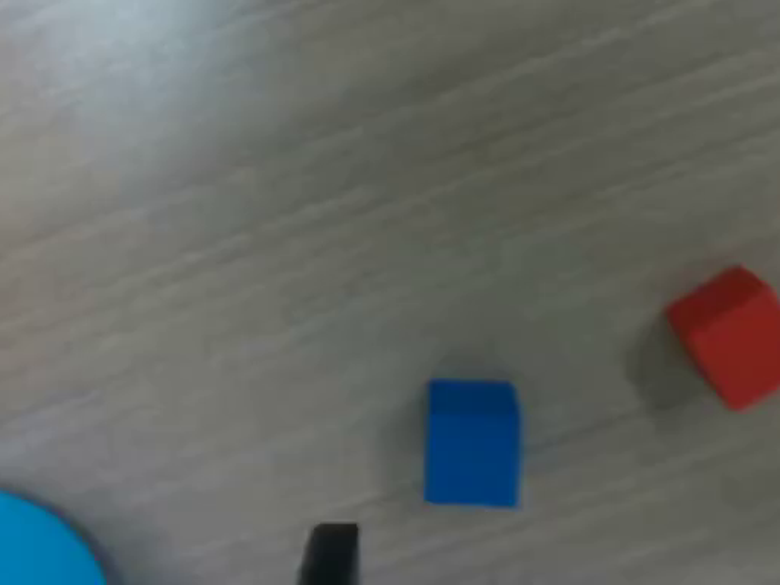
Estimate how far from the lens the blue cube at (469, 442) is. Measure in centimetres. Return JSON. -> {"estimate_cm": 24.6}
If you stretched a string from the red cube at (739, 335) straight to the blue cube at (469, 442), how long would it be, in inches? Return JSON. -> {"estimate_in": 3.0}
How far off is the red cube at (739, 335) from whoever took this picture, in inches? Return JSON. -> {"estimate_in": 9.6}
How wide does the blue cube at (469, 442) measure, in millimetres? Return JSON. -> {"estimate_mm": 25}
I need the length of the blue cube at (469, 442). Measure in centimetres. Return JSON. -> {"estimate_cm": 3.5}
